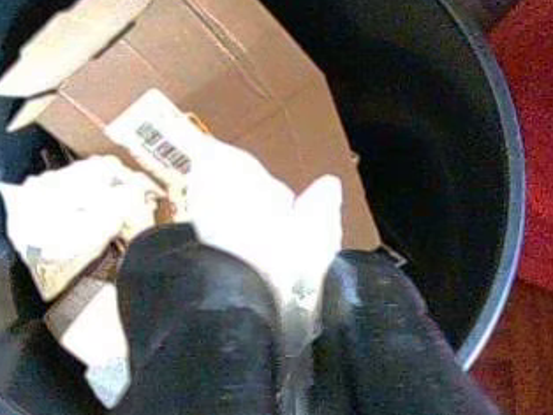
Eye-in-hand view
[request] Which one's nearer, the spot at (203, 363) or the spot at (444, 229)?
[reply] the spot at (203, 363)
[request] Say which is nearer to the lens: the spot at (154, 122) or the spot at (289, 301).
[reply] the spot at (289, 301)
[request] If I'm looking through this camera, how far away is the spot at (74, 345)? I need it in m.
[reply] 0.380 m
[request] What's the distance to the spot at (228, 37) from the camera position? I need it in m.
[reply] 0.412 m
[request] What's the distance from my viewpoint to the spot at (479, 116)? I need it in m.
[reply] 0.353 m
[request] Could you work out the distance between the spot at (154, 122) and the spot at (289, 301)? I need it in m.
[reply] 0.376 m
